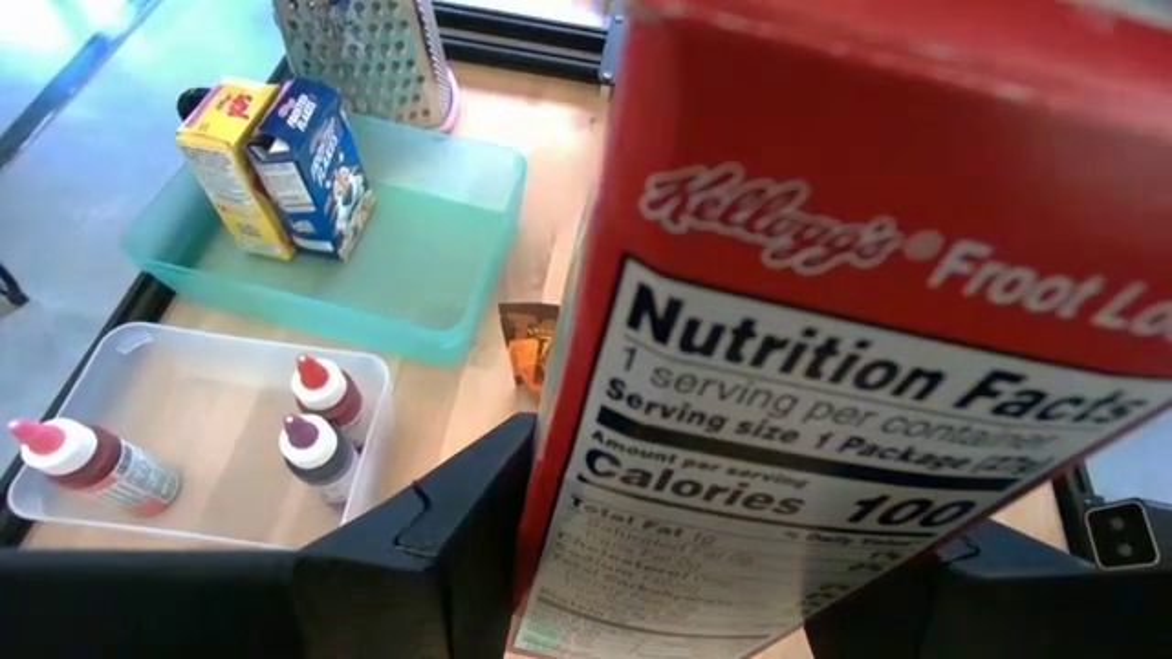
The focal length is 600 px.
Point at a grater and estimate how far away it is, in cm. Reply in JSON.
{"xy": [359, 43], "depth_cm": 50.2}
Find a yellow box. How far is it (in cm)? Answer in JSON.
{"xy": [213, 134], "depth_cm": 39.3}
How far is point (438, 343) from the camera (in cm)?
41.9
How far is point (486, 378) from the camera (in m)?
0.46
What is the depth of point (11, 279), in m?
1.34
